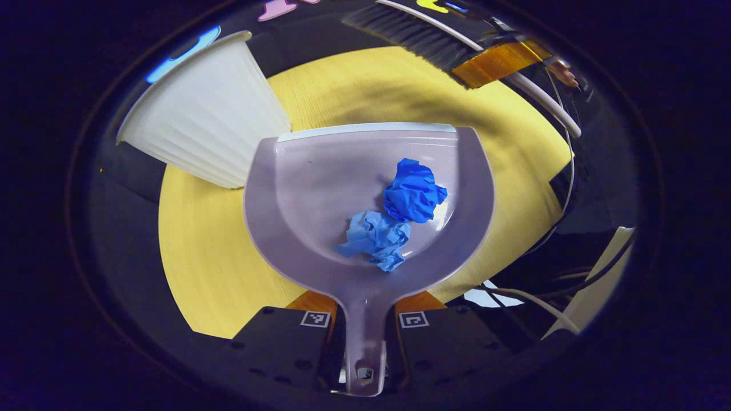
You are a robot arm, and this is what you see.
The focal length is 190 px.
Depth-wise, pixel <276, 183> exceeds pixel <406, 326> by 8.7cm.
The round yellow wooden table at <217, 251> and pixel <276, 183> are 31.6cm apart.
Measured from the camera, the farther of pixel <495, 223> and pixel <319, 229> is pixel <495, 223>.
